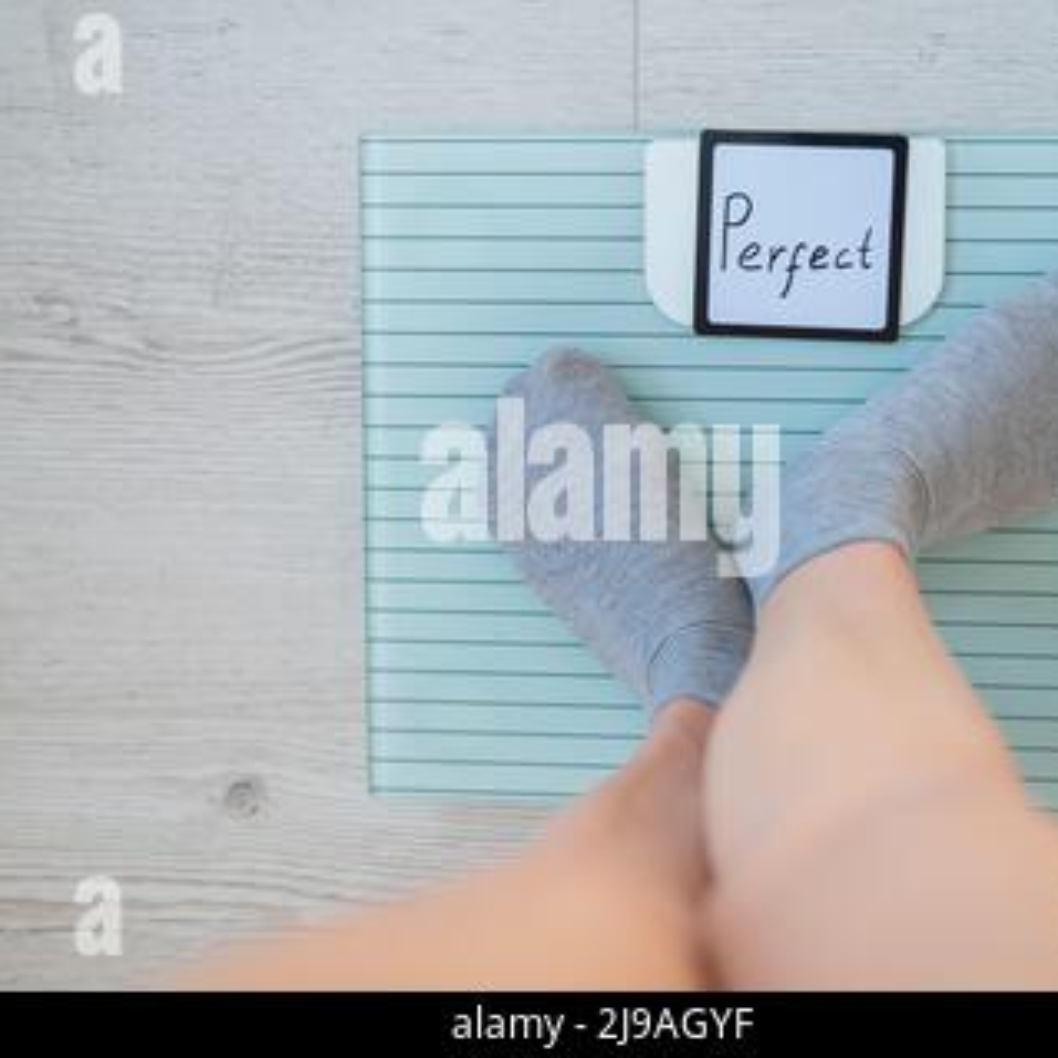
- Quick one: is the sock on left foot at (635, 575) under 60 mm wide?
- nope
